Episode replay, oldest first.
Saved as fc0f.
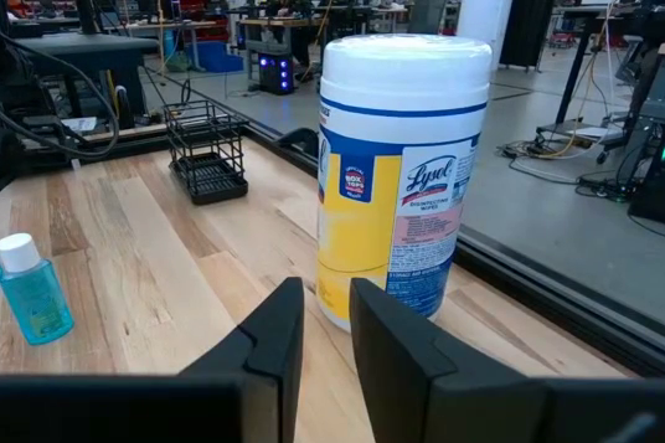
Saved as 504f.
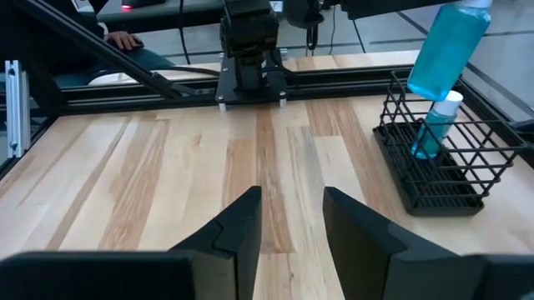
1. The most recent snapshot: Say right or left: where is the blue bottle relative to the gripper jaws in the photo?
right
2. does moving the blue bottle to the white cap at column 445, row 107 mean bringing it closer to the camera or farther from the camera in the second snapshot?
farther
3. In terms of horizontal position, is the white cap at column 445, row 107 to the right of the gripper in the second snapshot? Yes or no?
yes
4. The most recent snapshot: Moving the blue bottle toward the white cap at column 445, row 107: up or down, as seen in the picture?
down
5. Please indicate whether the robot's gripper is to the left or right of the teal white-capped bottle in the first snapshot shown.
right
